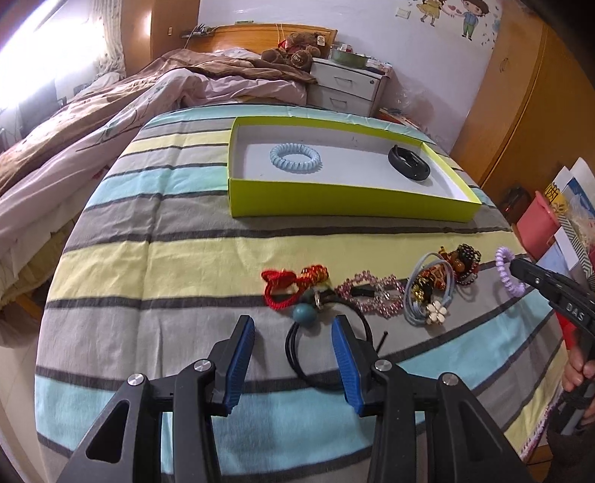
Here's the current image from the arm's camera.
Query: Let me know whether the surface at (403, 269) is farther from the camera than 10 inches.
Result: Nope
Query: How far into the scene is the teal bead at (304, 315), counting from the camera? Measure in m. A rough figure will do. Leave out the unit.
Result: 0.12
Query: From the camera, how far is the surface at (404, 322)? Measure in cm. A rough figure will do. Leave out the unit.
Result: 14
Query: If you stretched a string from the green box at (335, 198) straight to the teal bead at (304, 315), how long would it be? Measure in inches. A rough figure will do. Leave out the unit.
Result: 4
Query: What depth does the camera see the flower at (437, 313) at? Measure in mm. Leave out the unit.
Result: 131
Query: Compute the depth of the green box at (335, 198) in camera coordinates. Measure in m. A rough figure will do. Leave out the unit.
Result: 0.18
